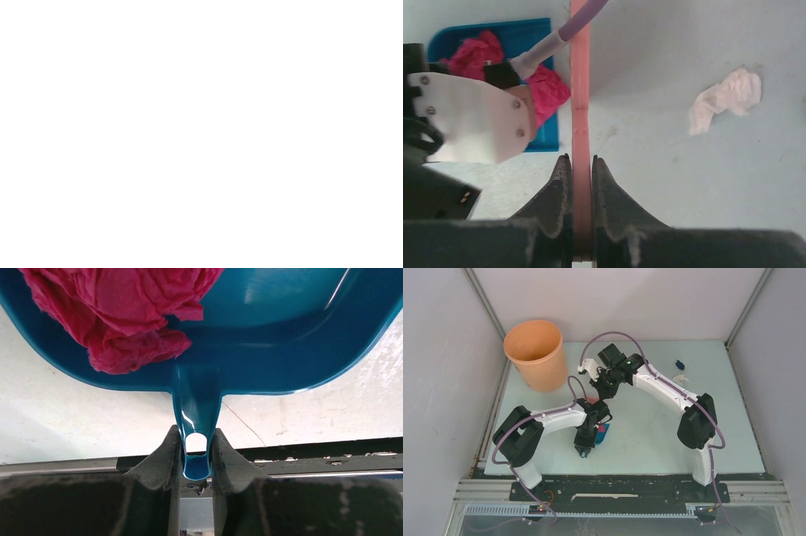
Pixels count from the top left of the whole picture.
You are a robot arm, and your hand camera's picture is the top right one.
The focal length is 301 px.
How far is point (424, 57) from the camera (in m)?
0.192
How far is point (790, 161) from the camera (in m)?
0.301
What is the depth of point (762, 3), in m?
0.267
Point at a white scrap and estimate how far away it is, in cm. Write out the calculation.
Position in the image: (727, 98)
Edge pixels: (689, 126), (760, 78)
Size in the image = √((760 − 689)² + (126 − 78)²) = 86 px
Physical size ≈ 7.9 cm
Distance = focal length × physical size ÷ size in the image = 301 × 7.9 ÷ 86 = 27.7 cm
